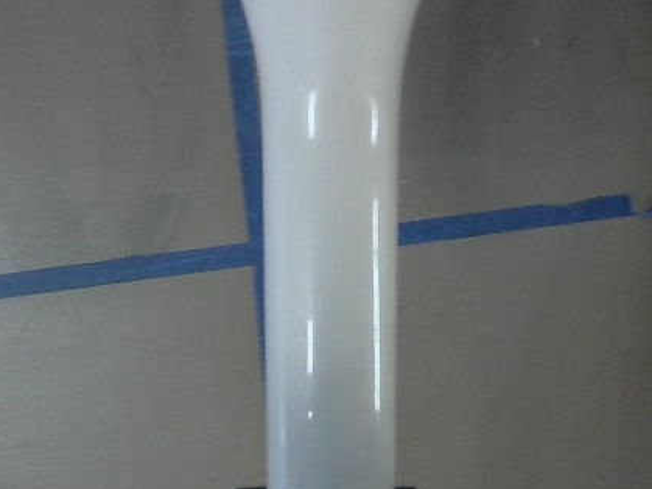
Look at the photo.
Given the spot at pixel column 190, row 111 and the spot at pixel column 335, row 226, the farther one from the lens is the spot at pixel column 190, row 111.
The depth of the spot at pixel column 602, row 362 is 12.9 inches.
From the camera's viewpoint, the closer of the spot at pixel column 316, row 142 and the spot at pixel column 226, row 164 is the spot at pixel column 316, row 142.
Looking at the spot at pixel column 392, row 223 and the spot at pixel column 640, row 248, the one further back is the spot at pixel column 640, row 248.
